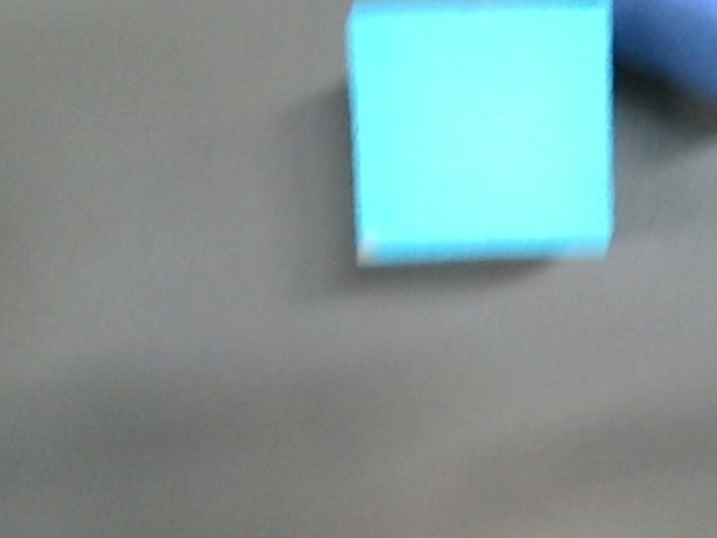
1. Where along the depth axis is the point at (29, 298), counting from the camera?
~27 cm
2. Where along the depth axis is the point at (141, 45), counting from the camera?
~26 cm
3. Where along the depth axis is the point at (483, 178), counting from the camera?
~19 cm
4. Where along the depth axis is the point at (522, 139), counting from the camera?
~19 cm
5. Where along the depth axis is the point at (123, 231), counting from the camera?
~26 cm
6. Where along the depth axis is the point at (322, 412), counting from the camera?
~26 cm
